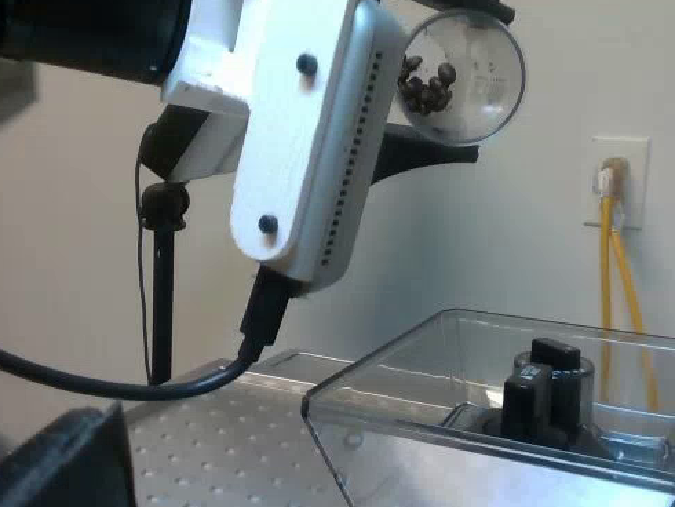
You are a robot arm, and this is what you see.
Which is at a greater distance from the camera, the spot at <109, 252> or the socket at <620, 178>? The spot at <109, 252>.
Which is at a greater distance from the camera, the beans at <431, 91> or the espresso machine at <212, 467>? The espresso machine.
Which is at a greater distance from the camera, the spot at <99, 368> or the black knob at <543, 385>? The spot at <99, 368>.
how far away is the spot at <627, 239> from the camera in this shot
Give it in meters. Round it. 1.12 meters.
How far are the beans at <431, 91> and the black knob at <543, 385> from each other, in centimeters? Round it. 12 centimeters.
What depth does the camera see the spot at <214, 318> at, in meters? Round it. 1.47 meters.
